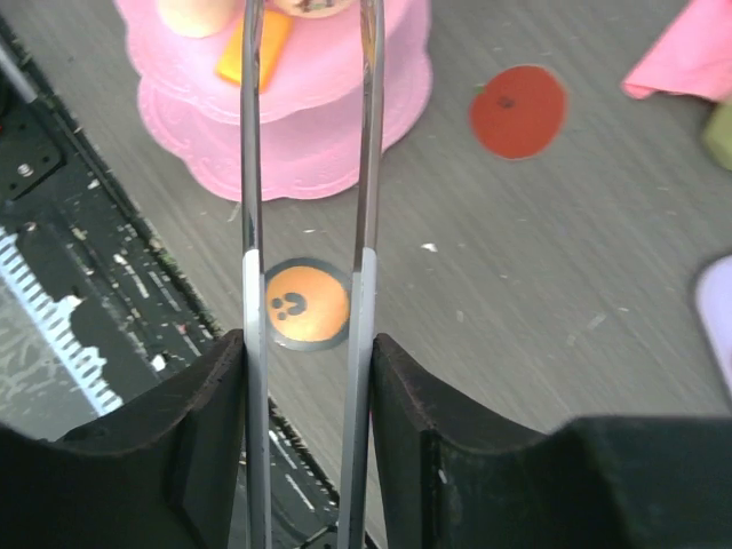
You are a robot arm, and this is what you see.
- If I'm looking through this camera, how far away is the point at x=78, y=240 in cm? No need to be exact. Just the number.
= 43
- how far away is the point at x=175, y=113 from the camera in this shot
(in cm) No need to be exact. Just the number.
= 42
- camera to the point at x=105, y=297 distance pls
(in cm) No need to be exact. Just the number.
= 43
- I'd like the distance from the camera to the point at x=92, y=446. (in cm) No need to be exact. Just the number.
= 6
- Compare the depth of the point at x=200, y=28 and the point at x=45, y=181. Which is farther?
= point at x=45, y=181
